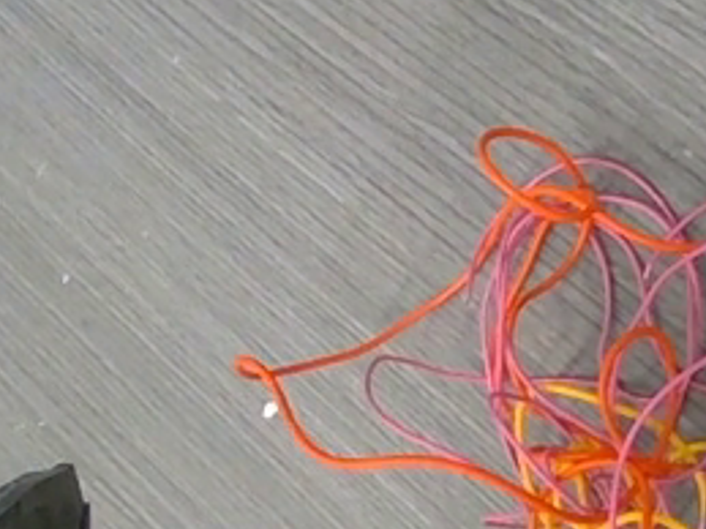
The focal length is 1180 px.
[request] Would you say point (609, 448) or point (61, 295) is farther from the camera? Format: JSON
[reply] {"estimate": "point (61, 295)"}
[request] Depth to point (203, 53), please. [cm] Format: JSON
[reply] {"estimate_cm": 31.7}
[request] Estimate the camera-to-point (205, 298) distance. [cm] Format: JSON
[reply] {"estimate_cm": 32.8}
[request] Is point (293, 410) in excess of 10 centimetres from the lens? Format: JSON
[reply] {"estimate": true}
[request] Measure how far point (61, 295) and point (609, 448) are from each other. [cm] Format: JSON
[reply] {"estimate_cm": 19.0}
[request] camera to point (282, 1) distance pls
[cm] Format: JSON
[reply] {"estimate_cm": 30.1}
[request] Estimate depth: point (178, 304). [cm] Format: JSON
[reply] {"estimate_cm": 33.5}
